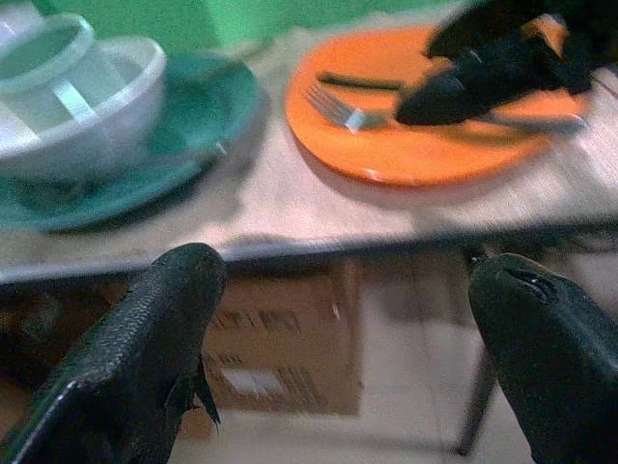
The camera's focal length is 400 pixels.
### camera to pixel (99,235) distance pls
0.266 meters

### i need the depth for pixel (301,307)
0.501 meters

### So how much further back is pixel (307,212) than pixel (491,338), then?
0.158 meters

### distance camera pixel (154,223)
0.265 meters

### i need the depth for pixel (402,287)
0.933 meters

